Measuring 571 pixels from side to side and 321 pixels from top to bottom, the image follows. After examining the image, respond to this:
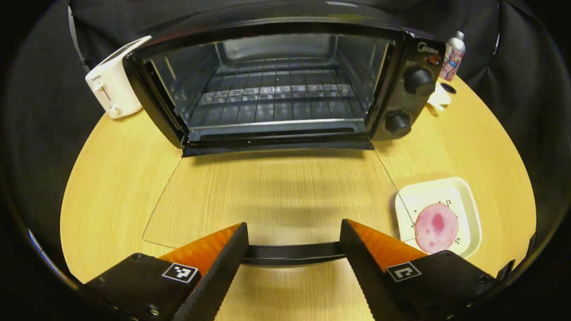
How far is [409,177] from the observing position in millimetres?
225

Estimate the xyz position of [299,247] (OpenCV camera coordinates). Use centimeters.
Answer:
(1.1, 8.6, 15.3)

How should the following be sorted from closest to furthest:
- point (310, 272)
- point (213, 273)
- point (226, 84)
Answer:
1. point (213, 273)
2. point (310, 272)
3. point (226, 84)

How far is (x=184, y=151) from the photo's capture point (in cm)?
24.2

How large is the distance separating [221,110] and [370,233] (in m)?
0.250

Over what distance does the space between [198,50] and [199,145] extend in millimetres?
169

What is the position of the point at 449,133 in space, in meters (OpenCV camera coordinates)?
(0.296, -0.048, 0.260)

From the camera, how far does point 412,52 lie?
115 millimetres

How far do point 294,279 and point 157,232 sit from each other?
0.602 feet

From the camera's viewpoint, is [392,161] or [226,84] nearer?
[392,161]

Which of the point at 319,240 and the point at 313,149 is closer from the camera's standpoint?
the point at 319,240

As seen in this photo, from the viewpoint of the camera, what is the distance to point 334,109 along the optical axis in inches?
9.79

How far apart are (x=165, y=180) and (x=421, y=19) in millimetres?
781

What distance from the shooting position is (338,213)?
21.0 cm

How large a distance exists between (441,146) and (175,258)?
36.9cm

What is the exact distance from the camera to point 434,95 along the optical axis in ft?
0.980

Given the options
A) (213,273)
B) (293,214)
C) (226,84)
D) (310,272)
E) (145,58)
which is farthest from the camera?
(226,84)

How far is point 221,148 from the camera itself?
243 millimetres

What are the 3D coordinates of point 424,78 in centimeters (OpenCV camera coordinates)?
(12.6, -8.2, 12.9)

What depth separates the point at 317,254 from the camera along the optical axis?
146mm

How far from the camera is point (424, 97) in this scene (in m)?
0.156

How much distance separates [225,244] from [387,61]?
0.689 ft
